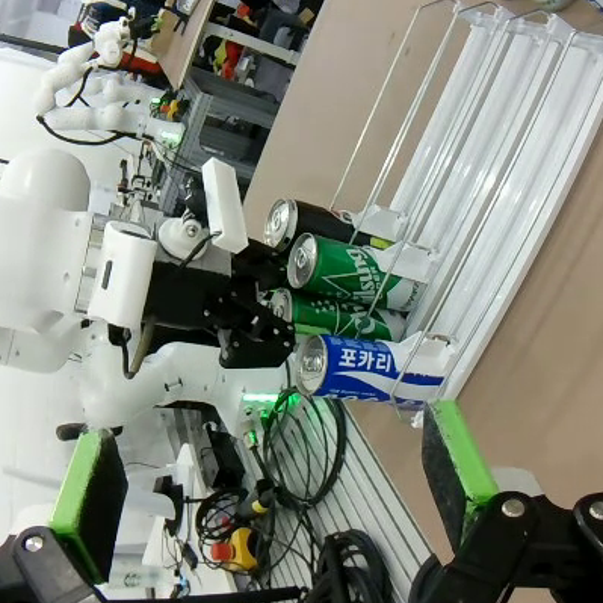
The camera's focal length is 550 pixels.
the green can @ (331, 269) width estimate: 49 millimetres
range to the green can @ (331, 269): 485 millimetres
